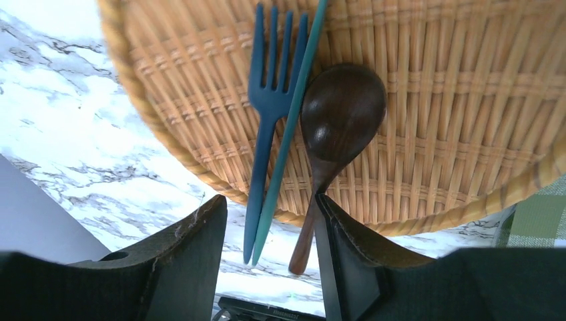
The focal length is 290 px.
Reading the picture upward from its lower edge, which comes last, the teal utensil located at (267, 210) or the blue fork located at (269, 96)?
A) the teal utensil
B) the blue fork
B) the blue fork

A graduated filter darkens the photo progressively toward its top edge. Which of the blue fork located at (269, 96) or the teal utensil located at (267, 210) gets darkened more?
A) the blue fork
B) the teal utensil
A) the blue fork

